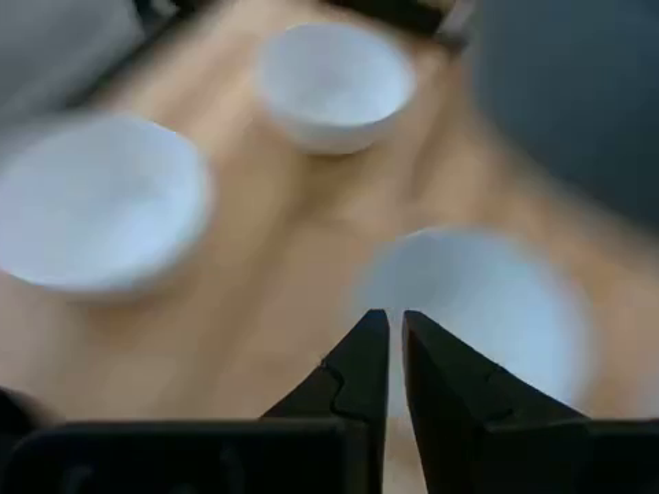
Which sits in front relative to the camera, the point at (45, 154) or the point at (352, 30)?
point at (45, 154)
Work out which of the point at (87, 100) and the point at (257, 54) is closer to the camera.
point at (87, 100)
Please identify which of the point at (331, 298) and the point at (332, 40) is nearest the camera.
point at (331, 298)
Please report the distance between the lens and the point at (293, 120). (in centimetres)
43.2
